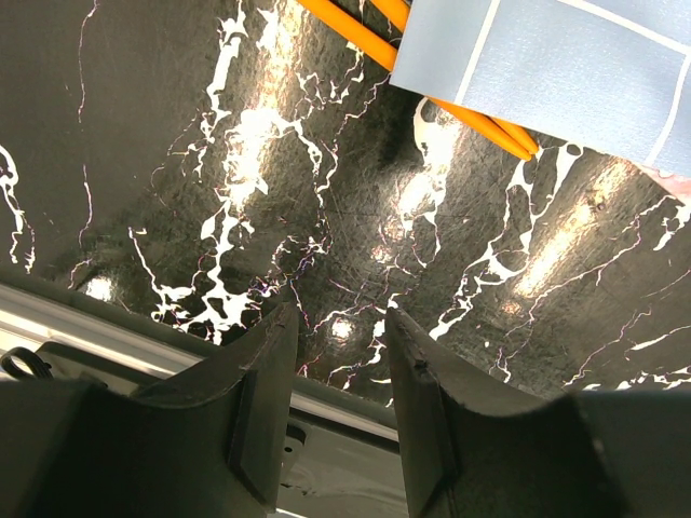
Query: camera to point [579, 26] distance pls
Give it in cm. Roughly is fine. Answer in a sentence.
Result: The depth of point [579, 26] is 15 cm.
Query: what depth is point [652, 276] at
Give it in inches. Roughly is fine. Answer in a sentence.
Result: Point [652, 276] appears at a camera distance of 9 in.
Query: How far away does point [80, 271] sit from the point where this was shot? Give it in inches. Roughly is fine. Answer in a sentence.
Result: Point [80, 271] lies at roughly 10 in from the camera.
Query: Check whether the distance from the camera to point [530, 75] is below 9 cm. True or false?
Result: False
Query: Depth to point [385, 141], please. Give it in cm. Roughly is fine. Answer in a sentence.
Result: The range from the camera to point [385, 141] is 20 cm.
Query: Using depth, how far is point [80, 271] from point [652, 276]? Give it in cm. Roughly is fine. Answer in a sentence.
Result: Measured point to point, point [80, 271] and point [652, 276] are 33 cm apart.
